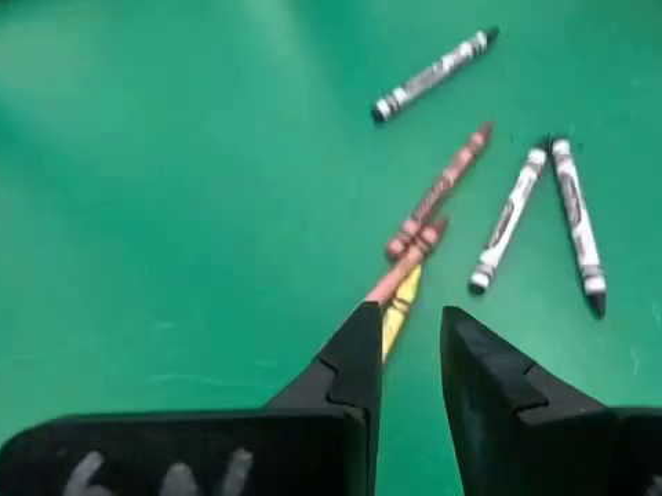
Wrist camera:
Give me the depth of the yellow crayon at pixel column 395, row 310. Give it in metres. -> The yellow crayon at pixel column 395, row 310 sits about 0.205 m away.
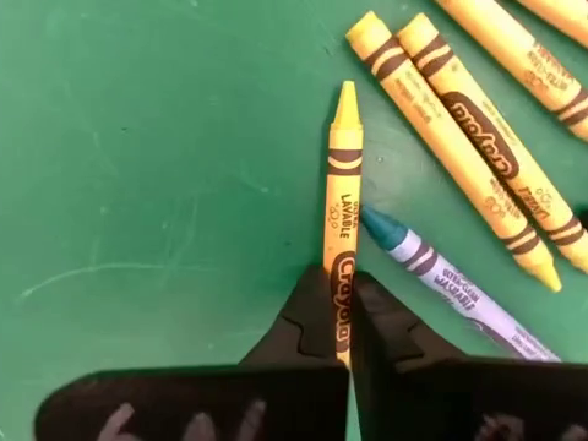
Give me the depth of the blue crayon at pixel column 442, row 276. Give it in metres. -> The blue crayon at pixel column 442, row 276 sits about 0.096 m away.
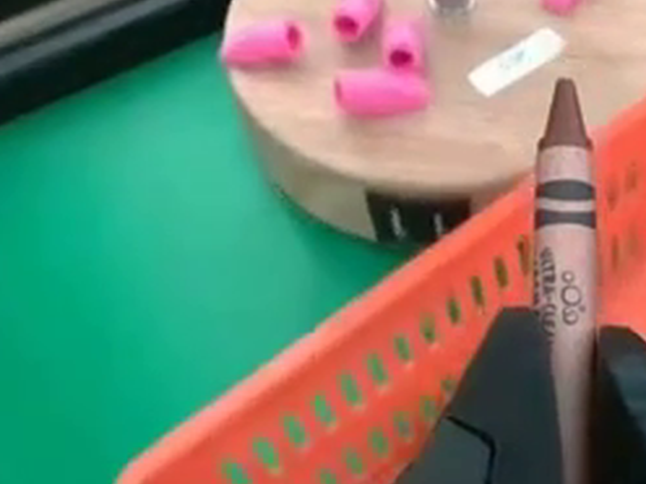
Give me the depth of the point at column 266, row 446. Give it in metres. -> The point at column 266, row 446 sits about 0.168 m away.
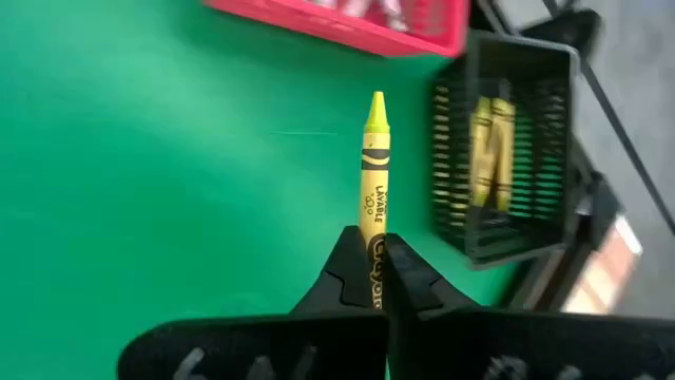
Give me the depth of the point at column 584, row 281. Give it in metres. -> The point at column 584, row 281 sits about 0.360 m away.
